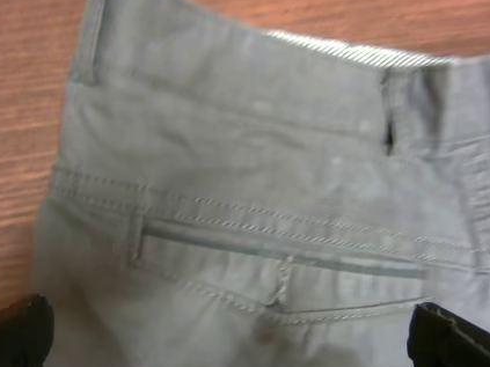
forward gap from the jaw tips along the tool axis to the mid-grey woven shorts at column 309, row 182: 9.2cm
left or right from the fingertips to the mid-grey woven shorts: right
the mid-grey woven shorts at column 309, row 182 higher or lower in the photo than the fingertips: higher
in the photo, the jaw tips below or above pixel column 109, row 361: above
